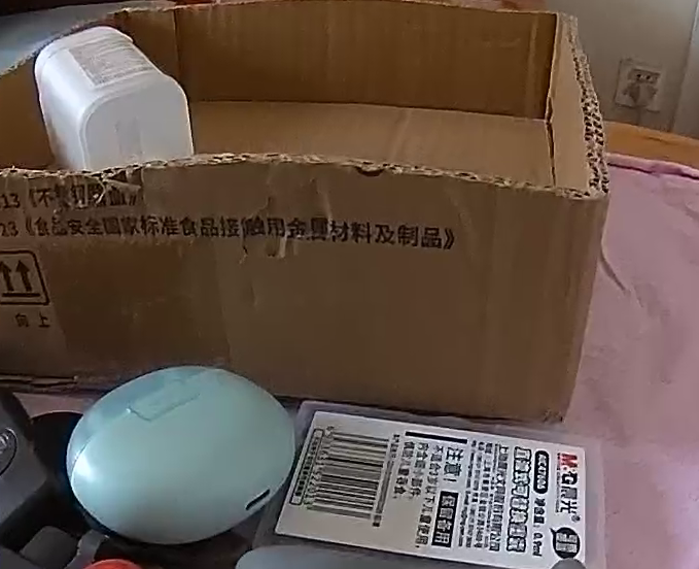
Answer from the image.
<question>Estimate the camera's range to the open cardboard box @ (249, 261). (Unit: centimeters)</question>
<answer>Roughly 19.9 centimeters from the viewpoint.</answer>
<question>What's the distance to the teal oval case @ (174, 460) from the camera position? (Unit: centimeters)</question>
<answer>Its depth is about 17.0 centimeters.</answer>
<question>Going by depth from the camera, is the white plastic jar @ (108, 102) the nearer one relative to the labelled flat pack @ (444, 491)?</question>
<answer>no</answer>
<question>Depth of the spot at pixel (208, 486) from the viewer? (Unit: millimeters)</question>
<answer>About 168 millimeters.</answer>
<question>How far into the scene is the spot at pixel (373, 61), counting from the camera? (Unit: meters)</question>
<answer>That's 0.407 meters.</answer>
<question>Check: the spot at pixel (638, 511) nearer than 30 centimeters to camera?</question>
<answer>yes</answer>
